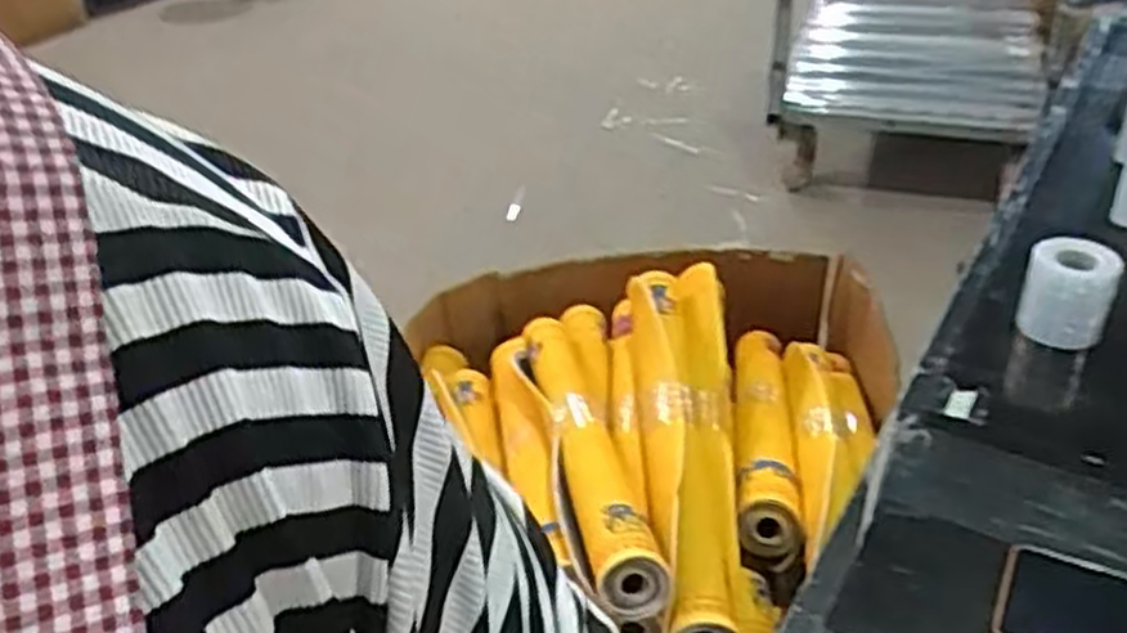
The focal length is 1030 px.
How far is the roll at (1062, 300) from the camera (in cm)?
79.3
